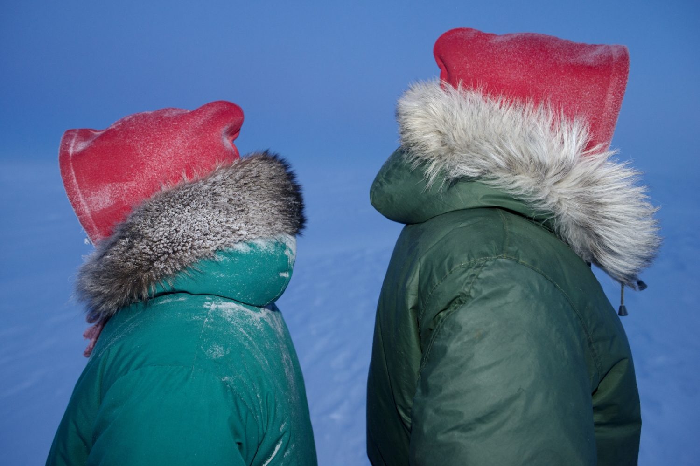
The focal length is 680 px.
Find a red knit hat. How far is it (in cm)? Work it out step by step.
Position in the image: (540, 72)
Edge pixels: (435, 46), (624, 93)
Size in pixels = √((624 − 435)² + (93 − 46)²) = 195 px
True size ≈ 27.6 cm
Distance from the camera = focal length × true size / size in pixels = 680 × 27.6 / 195 = 96.2 cm
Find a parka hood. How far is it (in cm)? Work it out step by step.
Position in the image: (521, 173)
Edge pixels: (397, 119), (656, 230)
Size in pixels = √((656 − 397)² + (230 − 119)²) = 282 px
True size ≈ 37.3 cm
Distance from the camera = focal length × true size / size in pixels = 680 × 37.3 / 282 = 89.9 cm
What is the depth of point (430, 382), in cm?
79.9
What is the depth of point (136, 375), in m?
0.76
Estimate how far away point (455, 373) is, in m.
0.78
